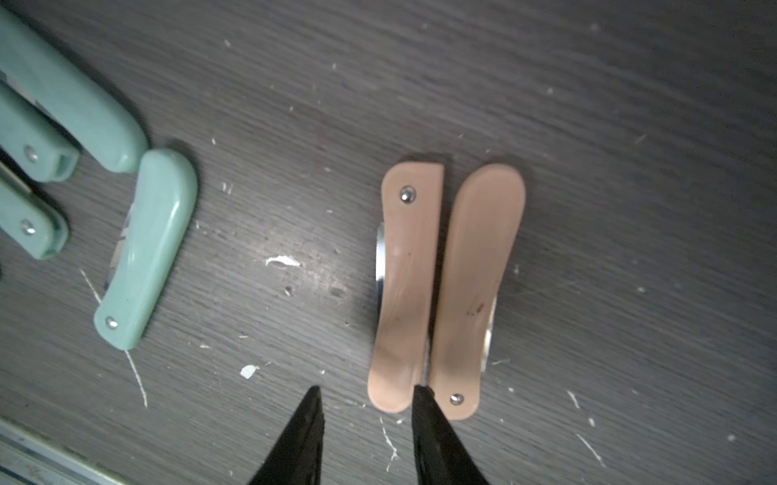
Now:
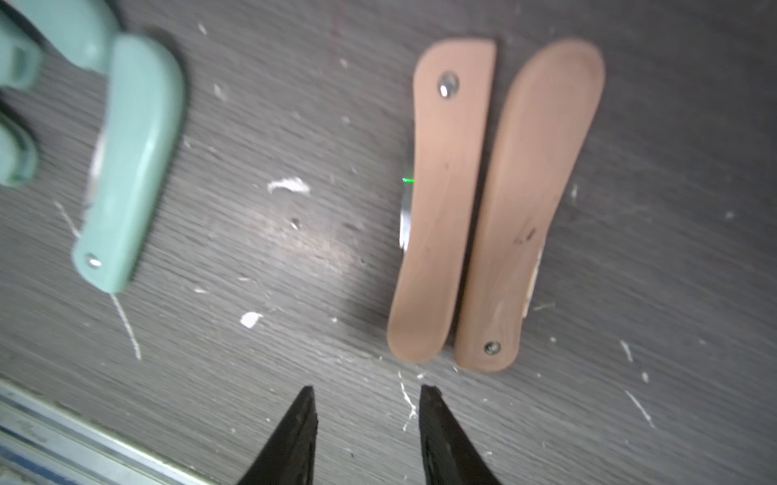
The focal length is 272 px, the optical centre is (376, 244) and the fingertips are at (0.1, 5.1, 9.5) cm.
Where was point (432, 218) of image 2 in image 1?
[400, 293]
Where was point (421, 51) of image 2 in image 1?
[386, 166]
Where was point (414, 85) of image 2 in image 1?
[382, 193]
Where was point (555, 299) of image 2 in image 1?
[509, 355]
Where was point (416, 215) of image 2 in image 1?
[387, 291]
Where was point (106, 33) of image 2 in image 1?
[136, 148]
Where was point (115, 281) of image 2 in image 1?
[130, 340]
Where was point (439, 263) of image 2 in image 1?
[408, 328]
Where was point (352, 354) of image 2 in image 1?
[338, 402]
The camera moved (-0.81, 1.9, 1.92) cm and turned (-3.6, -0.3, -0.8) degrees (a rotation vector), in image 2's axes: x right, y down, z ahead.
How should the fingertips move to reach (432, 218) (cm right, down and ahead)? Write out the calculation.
Match in image 1: (400, 293)
Lens distortion: small, but non-square pixels can throw off triangulation
Depth ≈ 8.8 cm
Right of the camera = (x - centre x) × depth / focal length = (432 - 376) × 8.8 / 272 = 1.8 cm
Down from the camera = (y - centre y) × depth / focal length = (218 - 244) × 8.8 / 272 = -0.8 cm
From the fingertips = (right, down, depth) - fingertips = (1.8, -0.8, 8.8) - (0.1, 5.1, 9.5) = (1.7, -5.9, -0.7) cm
Between the fingers? no
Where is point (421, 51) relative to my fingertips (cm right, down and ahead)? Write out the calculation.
Match in image 1: (386, 166)
Lens distortion: small
With the camera's turn undone = (386, 166) rotated by (3.6, 0.3, 0.8) degrees = (389, 147)
Shift in y = 147 - 51 = 96 px
Pixels from centre = 147 - 244 = -97 px
Depth = (focal length × move down - pixels from centre × move ahead) / shift = (272 × 1.9 - (-97) × 1.92) / 96 = (516.8 - (-186.24)) / 96 = 703.04 / 96 = 7.3 cm
Right of the camera ≈ 1.2 cm
Down from the camera ≈ -4.9 cm
From the fingertips = (right, down, depth) - fingertips = (1.2, -4.9, 7.3) - (0.1, 5.1, 9.5) = (1.1, -10.0, -2.2) cm
Between the fingers? no
